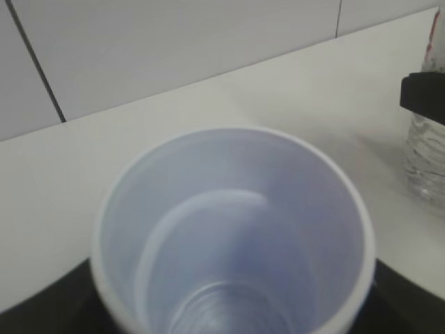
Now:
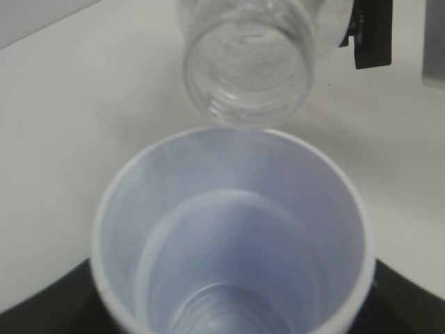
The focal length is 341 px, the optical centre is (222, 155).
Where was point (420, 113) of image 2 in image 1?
out of view
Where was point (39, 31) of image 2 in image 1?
[231, 71]
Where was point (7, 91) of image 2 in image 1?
[204, 117]
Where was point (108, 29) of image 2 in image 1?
[292, 80]
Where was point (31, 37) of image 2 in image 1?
[225, 75]
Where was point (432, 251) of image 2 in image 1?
out of view
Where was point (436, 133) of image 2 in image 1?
out of view
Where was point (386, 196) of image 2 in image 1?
out of view
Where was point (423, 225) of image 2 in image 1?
out of view
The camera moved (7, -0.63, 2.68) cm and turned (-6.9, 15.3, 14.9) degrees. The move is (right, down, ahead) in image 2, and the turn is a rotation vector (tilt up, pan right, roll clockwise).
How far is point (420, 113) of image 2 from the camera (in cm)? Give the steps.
Match in image 1: out of view, so can't triangulate
Depth by eye ≈ 27.7 cm
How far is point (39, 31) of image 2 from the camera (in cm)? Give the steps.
Match in image 1: (231, 71)
Lens distortion: small
Corrected for the turn = (231, 71) rotated by (6.9, -15.3, -14.9) degrees = (108, 35)
Disparity in x = 108 - 39 = 69 px
Pixels from centre = 108 - 222 = -114 px
Depth = (focal length · move right - pixels from centre · move ahead) / disparity = (341 · 7 - (-114) · 2.68) / 69 = (2387 - (-305.52)) / 69 = 2692.52 / 69 = 39.0 cm
